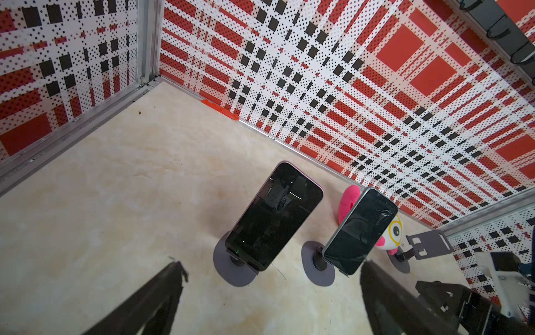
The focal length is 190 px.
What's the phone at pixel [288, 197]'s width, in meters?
0.070 m

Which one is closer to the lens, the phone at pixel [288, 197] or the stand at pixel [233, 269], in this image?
The phone

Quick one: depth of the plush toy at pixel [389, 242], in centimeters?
46.6 cm

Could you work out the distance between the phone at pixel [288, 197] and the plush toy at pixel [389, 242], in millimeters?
375 mm

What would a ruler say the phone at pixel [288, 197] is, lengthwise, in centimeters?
14.7 cm

